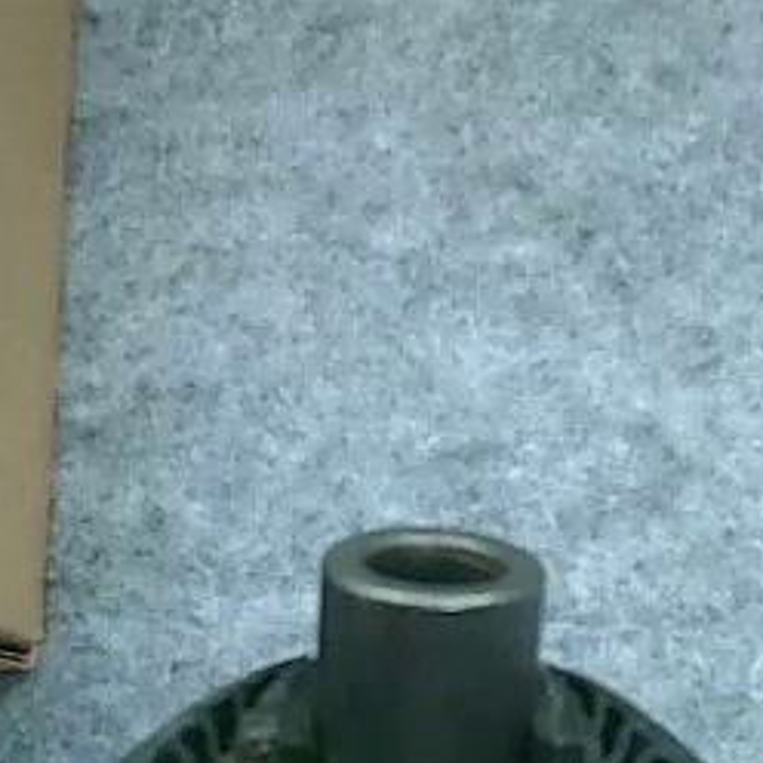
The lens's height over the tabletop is 17 cm.
